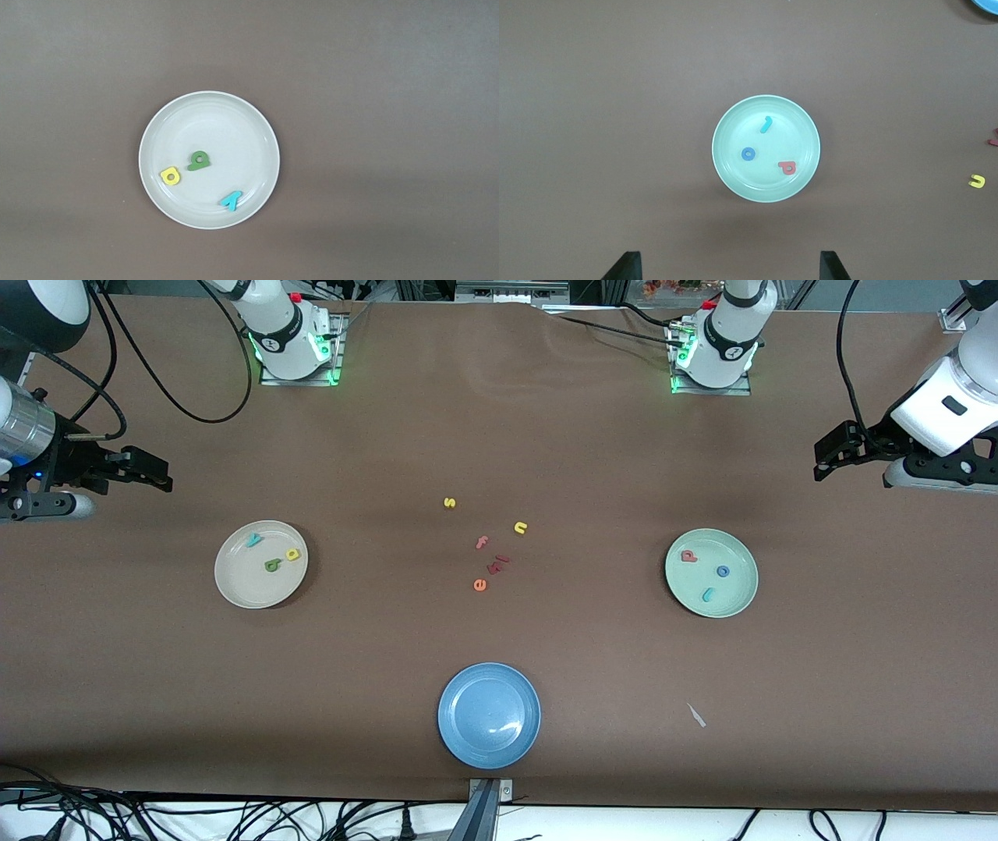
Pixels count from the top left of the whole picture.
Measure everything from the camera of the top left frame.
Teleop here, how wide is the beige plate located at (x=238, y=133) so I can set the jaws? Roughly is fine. 20 cm
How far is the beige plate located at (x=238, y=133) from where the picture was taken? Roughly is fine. 51 cm
